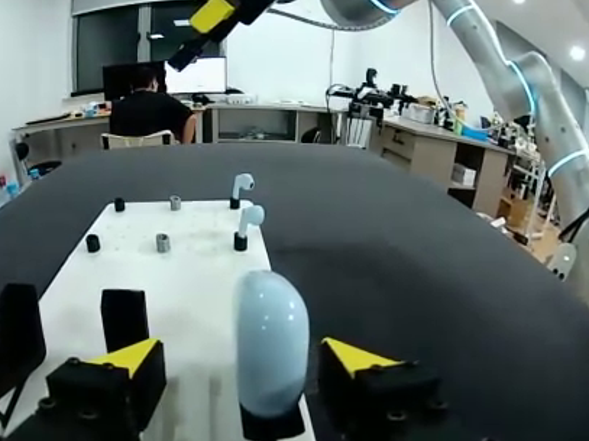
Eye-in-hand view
Estimate how far from the lens the white board at (185,268) is. [m]
0.20 m.
please estimate depth for the earbuds at (249,216)
[m]
0.22 m.
Find the depth of the empty stand at (123,314). [m]
0.11 m.
Estimate the camera's range to point (38,25). [m]
1.65 m.
If you stretched a string from the white board at (185,268) straight to point (39,38), how long would it be? [m]
3.27 m.
the depth at point (175,91)? [m]
2.32 m.
Looking at this photo, is point (427,139) or the case at (271,336) farther from where the picture was taken?
Point (427,139).
